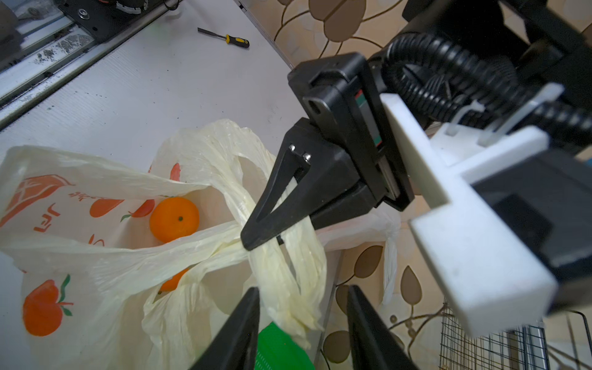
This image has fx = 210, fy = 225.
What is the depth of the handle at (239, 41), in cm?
52.5
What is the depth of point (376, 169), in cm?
12.0
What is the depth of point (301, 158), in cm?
12.9
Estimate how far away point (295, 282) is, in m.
0.118
